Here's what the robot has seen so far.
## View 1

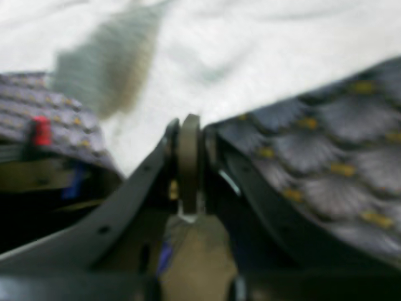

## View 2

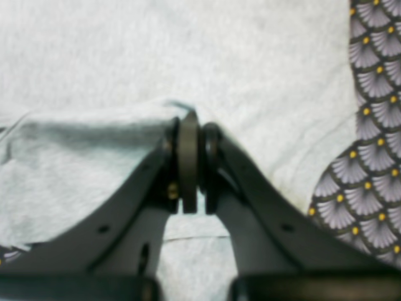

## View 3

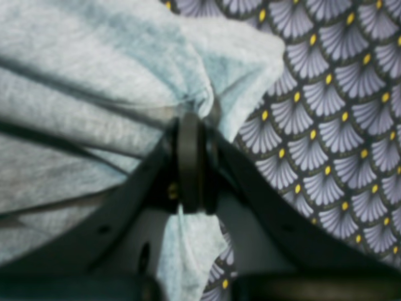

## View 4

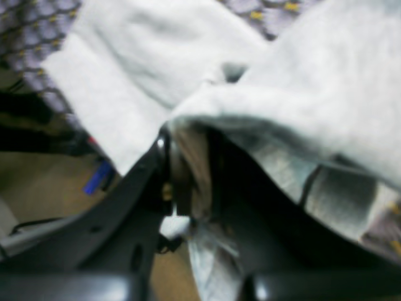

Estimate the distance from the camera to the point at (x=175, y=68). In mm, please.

197mm.

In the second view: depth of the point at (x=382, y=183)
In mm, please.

200mm.

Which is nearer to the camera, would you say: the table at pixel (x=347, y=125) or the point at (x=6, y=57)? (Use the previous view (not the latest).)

The point at (x=6, y=57).

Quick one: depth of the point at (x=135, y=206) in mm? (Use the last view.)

68mm.

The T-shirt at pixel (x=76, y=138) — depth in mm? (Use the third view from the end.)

180mm.

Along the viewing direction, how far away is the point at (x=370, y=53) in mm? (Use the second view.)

207mm.

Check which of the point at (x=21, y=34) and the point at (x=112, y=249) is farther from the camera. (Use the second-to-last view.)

The point at (x=21, y=34).

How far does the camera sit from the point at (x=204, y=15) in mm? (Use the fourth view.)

196mm.

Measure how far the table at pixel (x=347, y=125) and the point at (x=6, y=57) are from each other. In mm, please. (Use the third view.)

207mm.

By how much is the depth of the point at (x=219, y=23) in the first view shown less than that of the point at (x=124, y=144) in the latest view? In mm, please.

69mm.

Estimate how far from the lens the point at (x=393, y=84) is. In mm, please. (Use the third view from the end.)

207mm.

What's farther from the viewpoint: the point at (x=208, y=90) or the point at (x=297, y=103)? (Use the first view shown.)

The point at (x=208, y=90).

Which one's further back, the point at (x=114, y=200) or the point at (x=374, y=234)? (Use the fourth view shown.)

The point at (x=374, y=234).

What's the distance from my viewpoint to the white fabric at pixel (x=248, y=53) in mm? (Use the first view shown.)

143mm.

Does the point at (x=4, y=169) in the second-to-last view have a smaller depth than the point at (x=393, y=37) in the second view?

Yes.

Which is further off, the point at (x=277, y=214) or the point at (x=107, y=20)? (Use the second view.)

The point at (x=107, y=20).

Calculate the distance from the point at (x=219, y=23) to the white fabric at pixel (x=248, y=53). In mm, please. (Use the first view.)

30mm.

